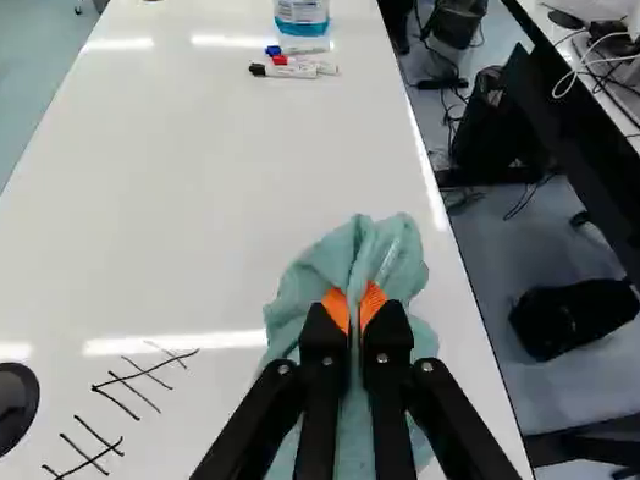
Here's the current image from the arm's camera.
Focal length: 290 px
Depth check: is the point at (x=117, y=312) in front of the loose markers located at (x=297, y=65) from the camera's point of view?
Yes

Straight-line distance, the green towel located at (x=404, y=277) to the point at (x=188, y=209)?
Approx. 319mm

I'm trying to tell which is farther from the camera, the green towel located at (x=404, y=277) or the white counter located at (x=207, y=194).
The white counter

